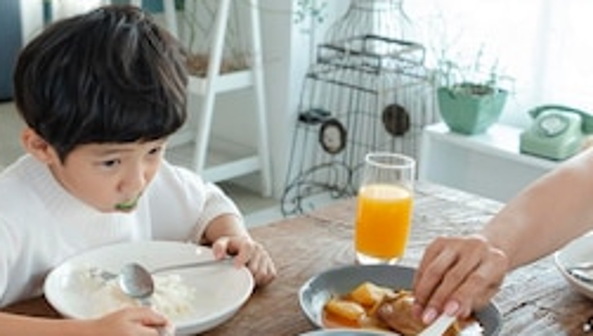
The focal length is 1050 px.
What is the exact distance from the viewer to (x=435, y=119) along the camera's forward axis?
4.07 meters

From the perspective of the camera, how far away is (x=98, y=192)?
1485 mm

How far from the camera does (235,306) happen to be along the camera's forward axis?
133cm

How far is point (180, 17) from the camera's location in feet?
15.1

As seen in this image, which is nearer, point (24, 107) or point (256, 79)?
point (24, 107)

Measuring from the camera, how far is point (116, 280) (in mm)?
1409

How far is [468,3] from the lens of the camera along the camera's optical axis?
387cm

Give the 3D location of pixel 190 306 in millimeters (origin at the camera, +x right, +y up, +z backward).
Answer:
(-140, -182, -1366)

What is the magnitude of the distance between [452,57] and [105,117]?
270 cm

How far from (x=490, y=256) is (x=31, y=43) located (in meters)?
0.70

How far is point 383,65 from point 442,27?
11.4 inches

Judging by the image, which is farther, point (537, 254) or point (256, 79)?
point (256, 79)

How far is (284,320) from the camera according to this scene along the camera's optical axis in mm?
1374

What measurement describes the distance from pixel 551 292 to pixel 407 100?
8.59ft

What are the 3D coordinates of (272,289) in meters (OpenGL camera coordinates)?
(-0.03, -0.17, -1.48)

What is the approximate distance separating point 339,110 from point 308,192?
1.20ft

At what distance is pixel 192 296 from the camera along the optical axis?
1.40 meters

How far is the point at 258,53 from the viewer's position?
13.8ft

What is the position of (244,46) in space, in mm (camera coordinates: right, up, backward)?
(-219, 504, -4365)

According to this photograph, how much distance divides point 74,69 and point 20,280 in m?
0.31
